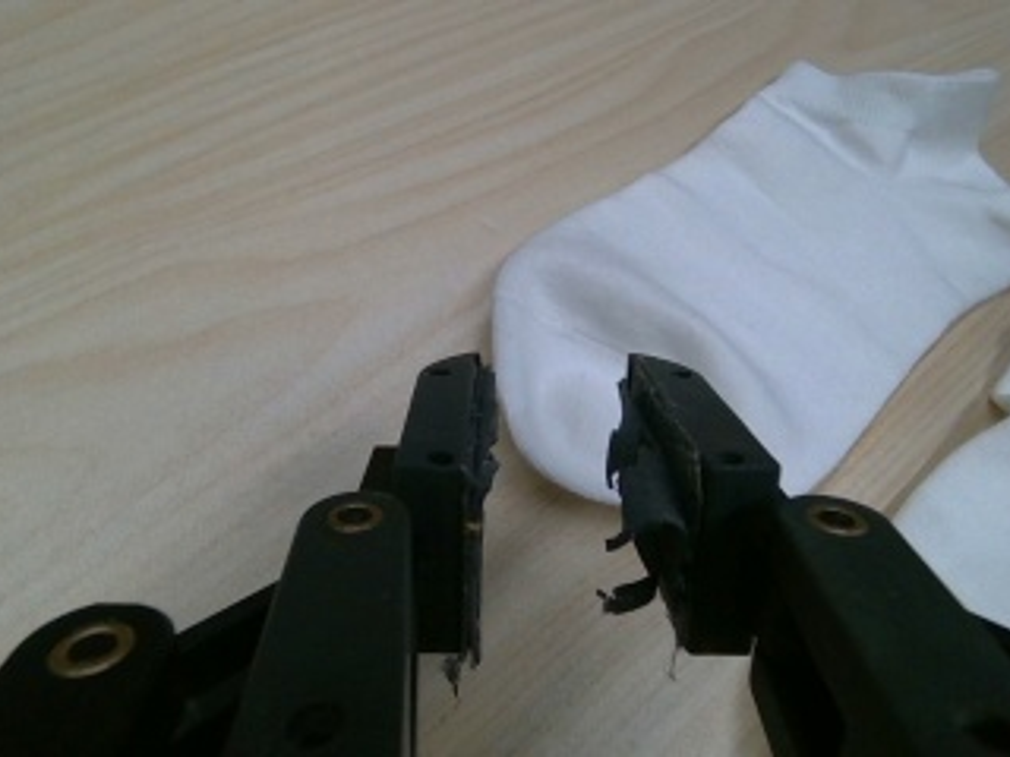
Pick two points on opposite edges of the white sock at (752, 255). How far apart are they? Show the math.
Actual size ≈ 8.7 cm
Opposite edges: (686, 155), (864, 423)
Apparent size = √((864 − 686)² + (423 − 155)²) = 322 px
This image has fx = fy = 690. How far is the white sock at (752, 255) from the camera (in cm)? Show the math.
Distance from the camera = focal length × actual size / apparent size = 690 × 8.7 / 322 = 18.6 cm
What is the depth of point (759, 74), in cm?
22.2
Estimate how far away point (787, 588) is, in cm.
6.3
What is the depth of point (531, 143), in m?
0.185
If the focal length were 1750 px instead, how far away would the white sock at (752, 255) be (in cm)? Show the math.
Distance from the camera = focal length × actual size / apparent size = 1750 × 8.7 / 322 = 47.3 cm
